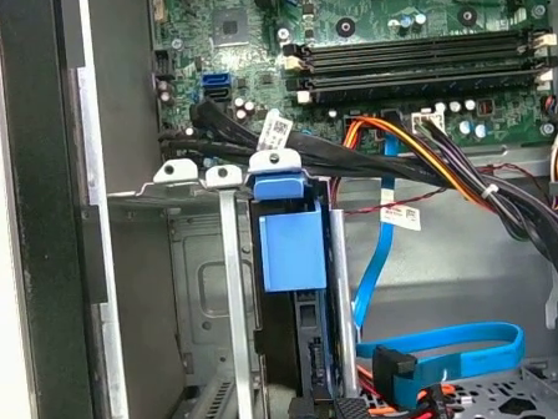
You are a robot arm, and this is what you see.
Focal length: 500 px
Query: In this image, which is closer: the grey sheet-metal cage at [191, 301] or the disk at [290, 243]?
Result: Of the two, the grey sheet-metal cage at [191, 301] and the disk at [290, 243], the one nearest the camera is the disk.
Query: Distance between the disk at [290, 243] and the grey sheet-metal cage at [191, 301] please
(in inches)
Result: The 3D distance between the disk at [290, 243] and the grey sheet-metal cage at [191, 301] comes to 6.8 inches.
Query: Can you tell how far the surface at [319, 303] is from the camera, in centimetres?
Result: The estimated depth of the surface at [319, 303] from the camera is 17.3 centimetres.
